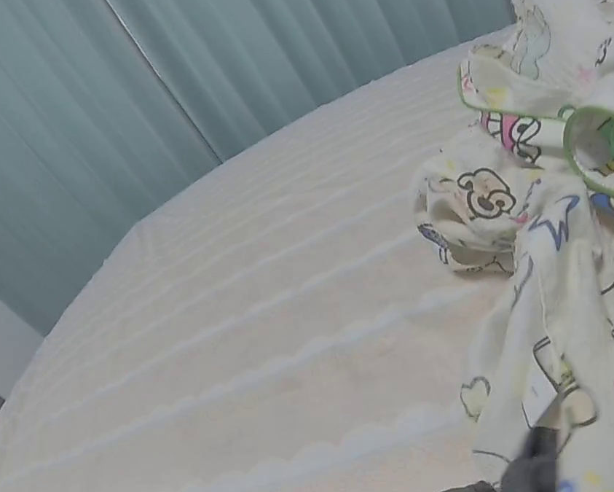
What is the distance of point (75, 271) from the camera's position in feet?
6.292

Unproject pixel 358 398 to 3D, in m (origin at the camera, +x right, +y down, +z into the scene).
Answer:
(0.024, 0.075, 0.176)

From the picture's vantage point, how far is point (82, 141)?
1583 mm

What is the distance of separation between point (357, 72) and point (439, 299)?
135.1 cm

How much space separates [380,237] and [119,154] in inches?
63.41

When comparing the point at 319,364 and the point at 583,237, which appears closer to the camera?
the point at 583,237

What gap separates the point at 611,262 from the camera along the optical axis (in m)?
0.100

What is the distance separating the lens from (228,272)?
16.32 inches

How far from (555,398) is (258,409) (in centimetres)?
17.1

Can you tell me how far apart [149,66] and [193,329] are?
1.408 m

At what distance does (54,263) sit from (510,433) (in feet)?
7.494

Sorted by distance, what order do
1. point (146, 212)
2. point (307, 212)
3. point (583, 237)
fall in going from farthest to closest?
1. point (146, 212)
2. point (307, 212)
3. point (583, 237)

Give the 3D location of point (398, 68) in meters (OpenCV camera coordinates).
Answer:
(0.303, -0.659, 1.354)

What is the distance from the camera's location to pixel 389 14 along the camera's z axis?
1271 mm

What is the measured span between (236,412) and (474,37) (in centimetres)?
149.8

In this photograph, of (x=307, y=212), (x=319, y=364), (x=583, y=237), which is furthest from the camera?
(x=307, y=212)

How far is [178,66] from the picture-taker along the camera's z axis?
1416 millimetres

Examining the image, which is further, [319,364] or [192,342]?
[192,342]

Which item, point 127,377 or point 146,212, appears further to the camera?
point 146,212

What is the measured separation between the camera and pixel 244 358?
264 millimetres

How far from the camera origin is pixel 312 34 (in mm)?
1330

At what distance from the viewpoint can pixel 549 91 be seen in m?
0.145

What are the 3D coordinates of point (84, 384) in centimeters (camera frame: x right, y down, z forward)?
(-28.6, 15.4, 43.1)
